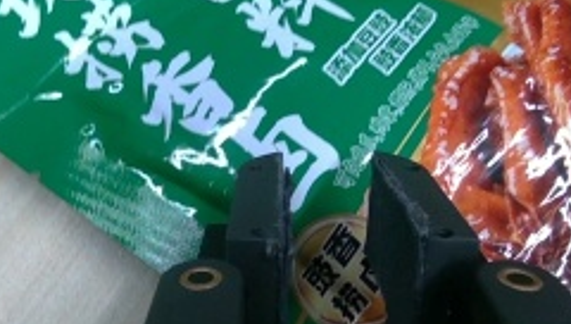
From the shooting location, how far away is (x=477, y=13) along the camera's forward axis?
140mm

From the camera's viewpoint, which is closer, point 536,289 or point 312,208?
point 536,289

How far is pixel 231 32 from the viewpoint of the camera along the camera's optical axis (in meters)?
0.133

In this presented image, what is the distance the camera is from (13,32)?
0.129 meters

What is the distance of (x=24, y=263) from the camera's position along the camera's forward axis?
0.120 m

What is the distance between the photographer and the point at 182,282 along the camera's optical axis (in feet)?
0.224

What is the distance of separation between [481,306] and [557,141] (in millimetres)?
76

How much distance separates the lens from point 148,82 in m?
0.127

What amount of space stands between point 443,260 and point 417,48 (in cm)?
7.7

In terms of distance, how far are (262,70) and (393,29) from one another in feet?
0.121

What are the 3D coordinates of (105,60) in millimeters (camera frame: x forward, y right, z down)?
(129, -45, -25)

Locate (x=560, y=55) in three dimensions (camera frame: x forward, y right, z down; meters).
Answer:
(0.134, 0.072, -0.028)

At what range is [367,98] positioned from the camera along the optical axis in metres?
0.126

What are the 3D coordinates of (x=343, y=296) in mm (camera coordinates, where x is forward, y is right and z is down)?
(111, 13, 29)

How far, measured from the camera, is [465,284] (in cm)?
7.1

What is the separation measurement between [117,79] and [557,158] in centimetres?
10.8

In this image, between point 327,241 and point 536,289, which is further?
point 327,241

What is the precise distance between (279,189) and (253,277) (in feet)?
0.060

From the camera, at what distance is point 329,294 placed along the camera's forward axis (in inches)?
4.40

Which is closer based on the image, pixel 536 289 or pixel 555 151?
pixel 536 289

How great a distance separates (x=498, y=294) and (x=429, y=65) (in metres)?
0.079
